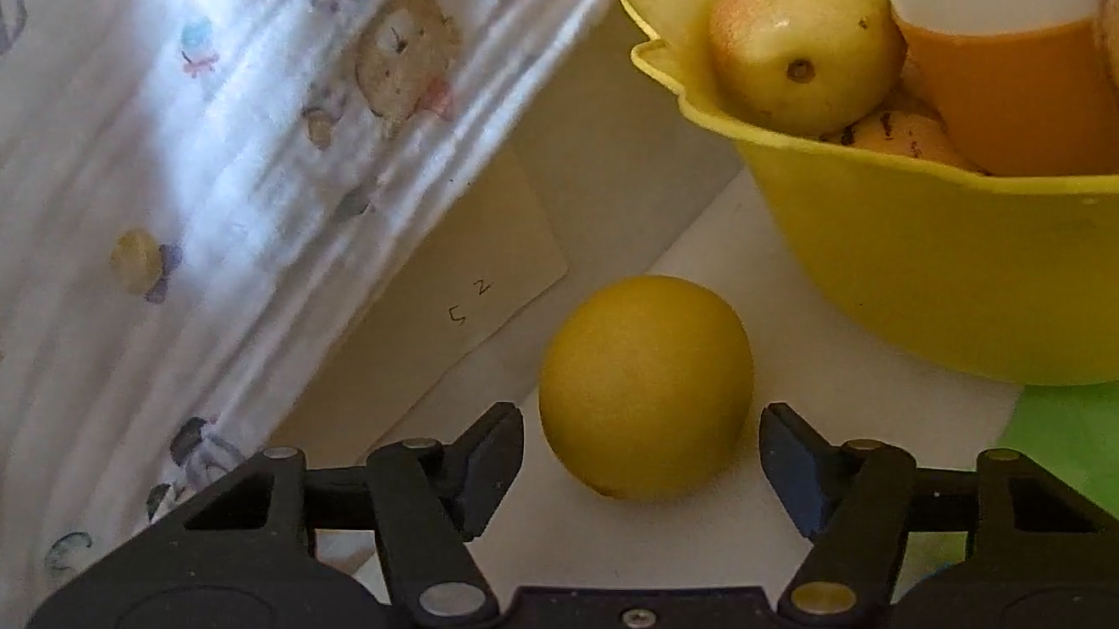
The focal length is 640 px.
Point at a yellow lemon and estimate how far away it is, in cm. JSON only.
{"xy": [648, 374], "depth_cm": 14.2}
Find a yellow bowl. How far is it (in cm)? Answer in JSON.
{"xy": [1005, 278], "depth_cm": 9.7}
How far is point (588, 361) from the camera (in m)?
0.146
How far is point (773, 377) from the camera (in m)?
0.178
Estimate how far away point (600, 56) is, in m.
0.191
